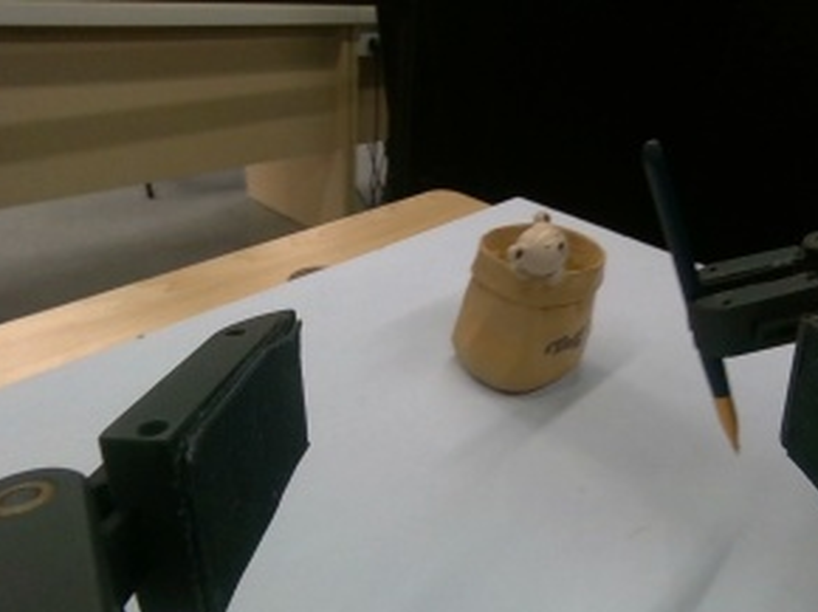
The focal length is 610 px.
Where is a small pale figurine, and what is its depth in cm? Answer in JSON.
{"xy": [537, 255], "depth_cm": 30.7}
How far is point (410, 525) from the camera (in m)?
0.273
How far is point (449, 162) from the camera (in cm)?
146.9
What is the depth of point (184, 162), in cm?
154.9
